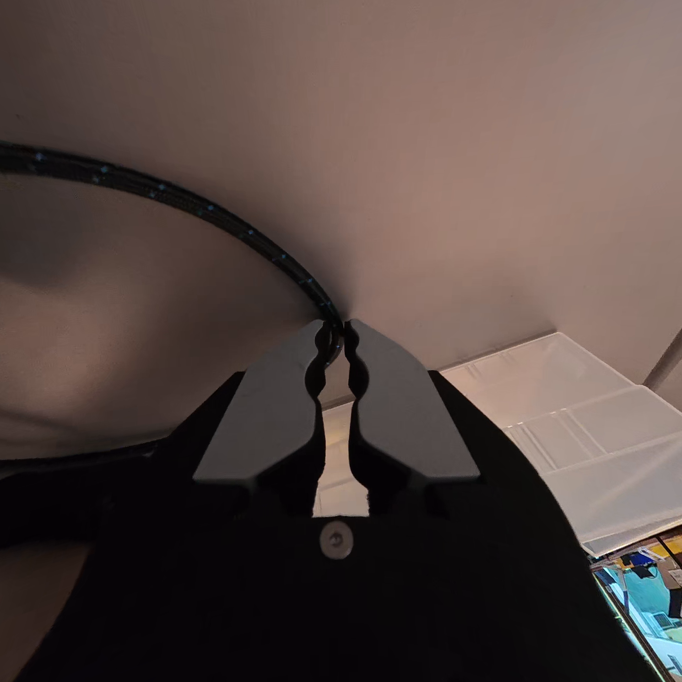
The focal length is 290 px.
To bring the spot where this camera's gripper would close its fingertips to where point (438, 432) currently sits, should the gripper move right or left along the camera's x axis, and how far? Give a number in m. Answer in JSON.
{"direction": "right", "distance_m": 0.027}

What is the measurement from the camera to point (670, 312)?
0.200 meters

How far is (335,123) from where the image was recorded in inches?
3.56

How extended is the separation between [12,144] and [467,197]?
14.7cm

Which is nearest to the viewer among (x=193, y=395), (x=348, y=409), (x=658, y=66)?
(x=658, y=66)

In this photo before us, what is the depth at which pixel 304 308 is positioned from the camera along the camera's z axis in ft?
0.449

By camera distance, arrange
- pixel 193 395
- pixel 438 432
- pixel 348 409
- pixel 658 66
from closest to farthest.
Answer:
1. pixel 438 432
2. pixel 658 66
3. pixel 193 395
4. pixel 348 409

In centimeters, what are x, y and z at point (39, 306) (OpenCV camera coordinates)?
(-11.6, -1.3, 11.0)

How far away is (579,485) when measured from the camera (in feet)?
0.411

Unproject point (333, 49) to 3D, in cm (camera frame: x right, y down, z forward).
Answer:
(-0.2, -8.0, 7.9)

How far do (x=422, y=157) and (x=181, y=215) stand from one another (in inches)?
3.44

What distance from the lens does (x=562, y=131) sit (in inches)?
4.15

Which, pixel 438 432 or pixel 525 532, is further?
pixel 438 432

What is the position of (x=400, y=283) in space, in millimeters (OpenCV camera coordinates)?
(29, -28, 138)

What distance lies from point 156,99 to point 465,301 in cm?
14.7

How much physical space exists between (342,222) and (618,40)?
0.333 feet

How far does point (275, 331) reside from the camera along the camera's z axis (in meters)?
0.142

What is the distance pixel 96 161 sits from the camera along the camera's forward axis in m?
0.084

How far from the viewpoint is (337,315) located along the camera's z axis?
0.448ft

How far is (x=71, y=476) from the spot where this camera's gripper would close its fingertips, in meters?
0.186

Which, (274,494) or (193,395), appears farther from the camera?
(193,395)

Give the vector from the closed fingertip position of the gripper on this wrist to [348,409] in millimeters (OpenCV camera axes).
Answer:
(6, 54, 49)

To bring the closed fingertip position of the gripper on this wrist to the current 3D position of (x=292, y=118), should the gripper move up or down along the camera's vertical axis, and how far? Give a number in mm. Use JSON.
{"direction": "up", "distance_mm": 61}

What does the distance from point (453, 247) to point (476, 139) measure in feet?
0.133

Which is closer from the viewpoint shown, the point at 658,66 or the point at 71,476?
the point at 658,66

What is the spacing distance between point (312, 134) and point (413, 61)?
3.5cm

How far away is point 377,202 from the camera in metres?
0.110
